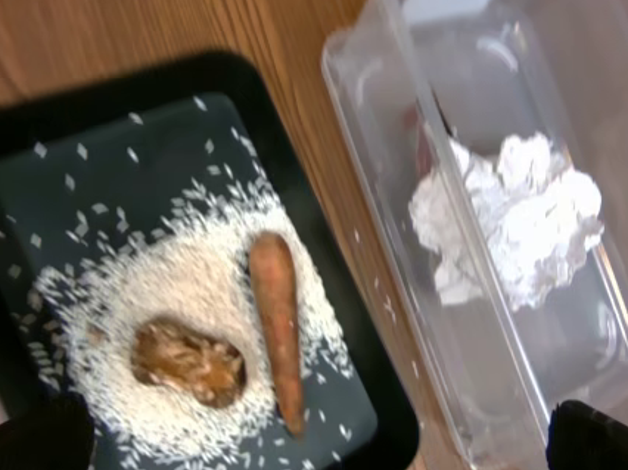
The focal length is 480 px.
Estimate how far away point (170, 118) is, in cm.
29.9
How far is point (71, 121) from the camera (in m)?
0.277
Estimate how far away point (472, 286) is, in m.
0.304
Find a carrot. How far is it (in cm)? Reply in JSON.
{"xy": [270, 255], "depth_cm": 28.1}
